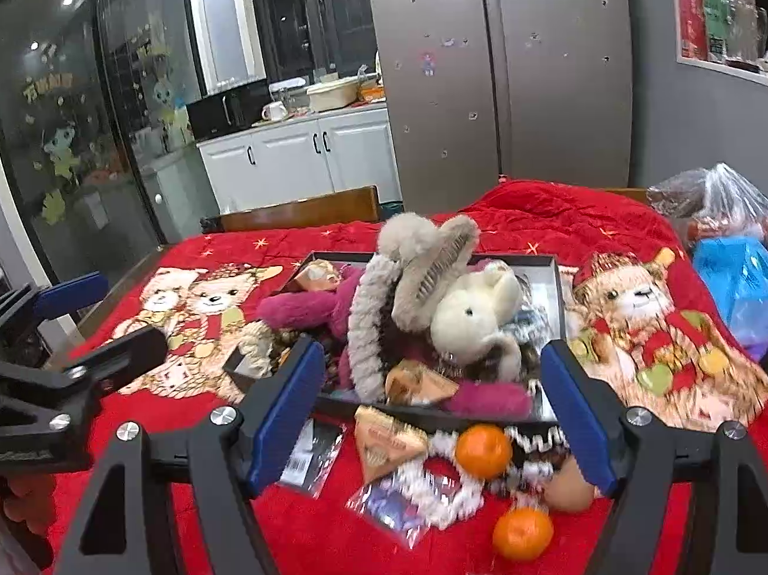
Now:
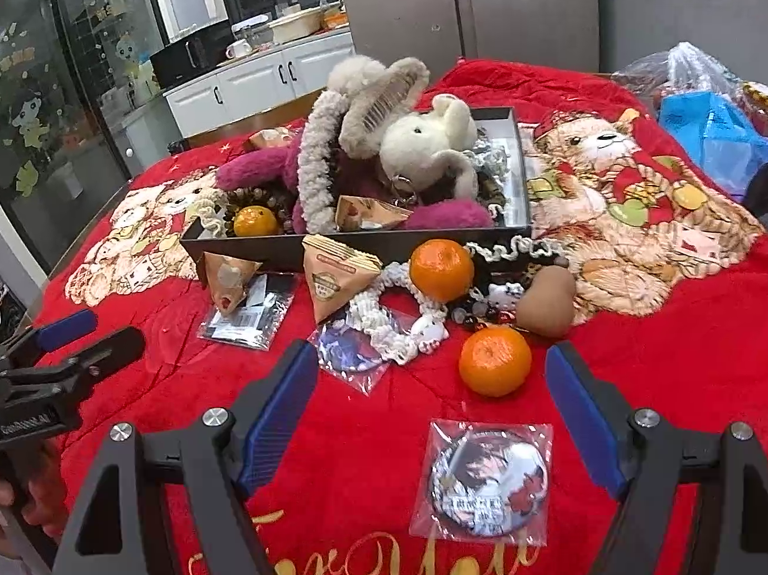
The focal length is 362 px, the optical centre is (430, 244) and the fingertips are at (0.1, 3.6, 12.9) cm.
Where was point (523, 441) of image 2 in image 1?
out of view
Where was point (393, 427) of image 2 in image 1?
out of view
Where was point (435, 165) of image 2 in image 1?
[483, 349]
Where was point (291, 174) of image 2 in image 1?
[338, 325]
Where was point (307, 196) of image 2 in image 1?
[357, 361]
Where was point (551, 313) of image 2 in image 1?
[576, 492]
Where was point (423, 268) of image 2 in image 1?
[468, 456]
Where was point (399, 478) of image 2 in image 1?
out of view
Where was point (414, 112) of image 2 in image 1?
[463, 277]
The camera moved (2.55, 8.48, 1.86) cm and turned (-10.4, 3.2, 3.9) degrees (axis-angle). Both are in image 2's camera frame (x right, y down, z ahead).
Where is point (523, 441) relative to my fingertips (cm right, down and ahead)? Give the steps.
Same point in image 1: out of view, so can't triangulate
Estimated depth ≈ 15.6 cm
Right of the camera ≈ 4.6 cm
Down from the camera ≈ 9.8 cm
From the fingertips = (right, down, depth) - fingertips = (4.6, 9.8, 15.6) - (0.1, 3.6, 12.9) = (4.5, 6.2, 2.7) cm
Between the fingers? no
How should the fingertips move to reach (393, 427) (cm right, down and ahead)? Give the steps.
Same point in image 1: out of view, so can't triangulate
Estimated depth ≈ 17.6 cm
Right of the camera ≈ -2.0 cm
Down from the camera ≈ 9.9 cm
From the fingertips = (right, down, depth) - fingertips = (-2.0, 9.9, 17.6) - (0.1, 3.6, 12.9) = (-2.1, 6.3, 4.7) cm
Between the fingers? no
